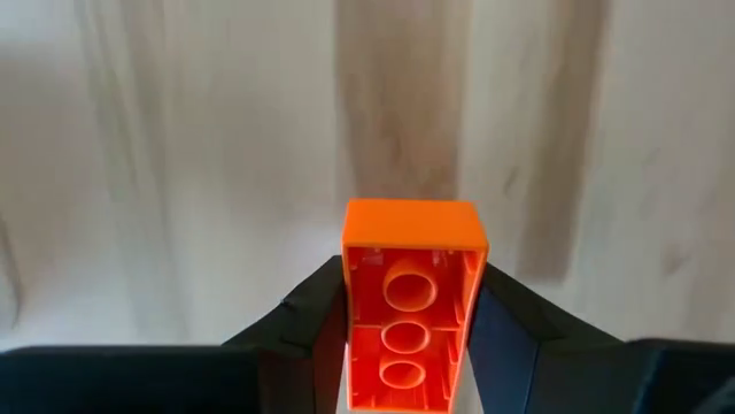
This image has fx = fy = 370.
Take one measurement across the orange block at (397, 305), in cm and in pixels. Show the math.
True size ~ 3.0 cm
Edges: (349, 304), (473, 307)
Apparent size = sqrt((473 - 349)**2 + (307 - 304)**2) = 124 px
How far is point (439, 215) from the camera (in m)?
0.090
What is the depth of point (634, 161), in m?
0.131
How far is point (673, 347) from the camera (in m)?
0.037
